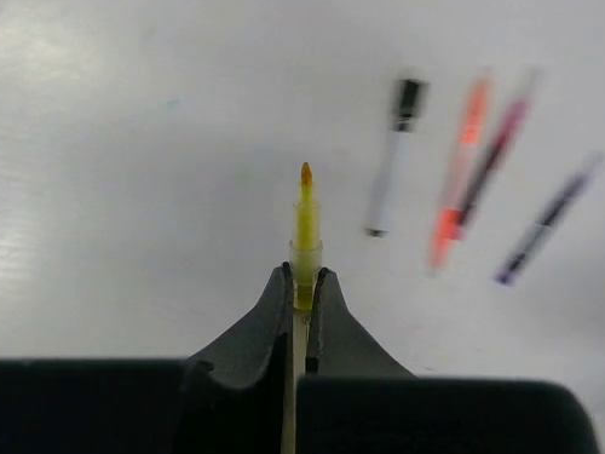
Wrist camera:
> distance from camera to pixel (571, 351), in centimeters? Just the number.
43.4
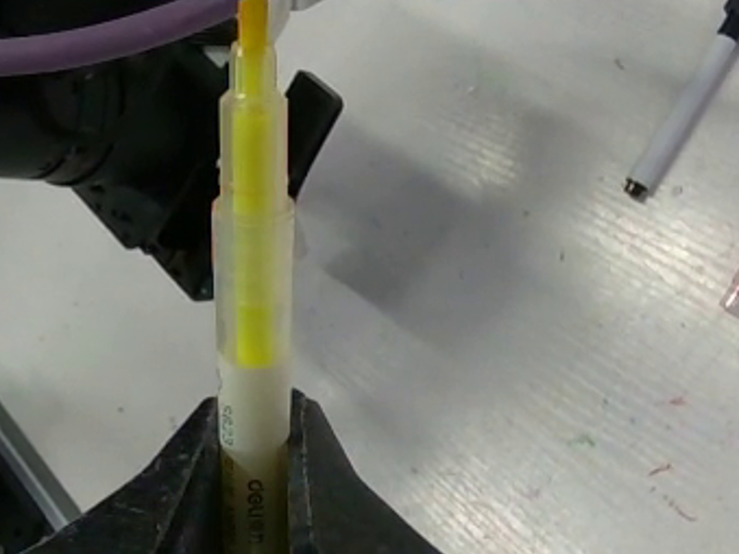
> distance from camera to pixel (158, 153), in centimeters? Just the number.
31.1
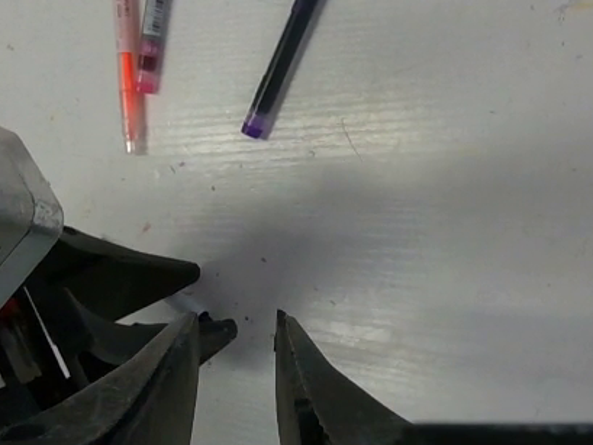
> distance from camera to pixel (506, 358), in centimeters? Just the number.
23.6
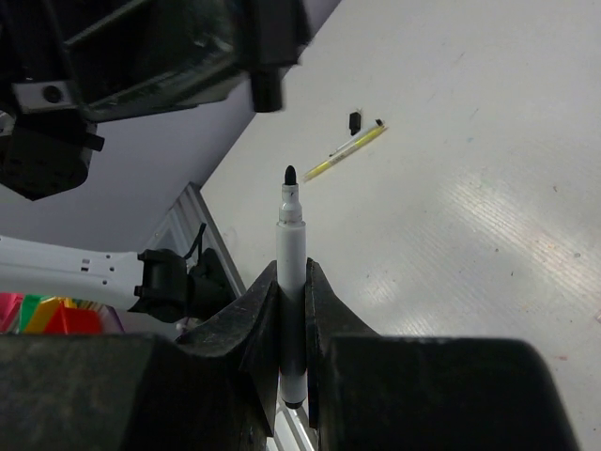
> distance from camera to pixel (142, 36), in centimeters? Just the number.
11.7
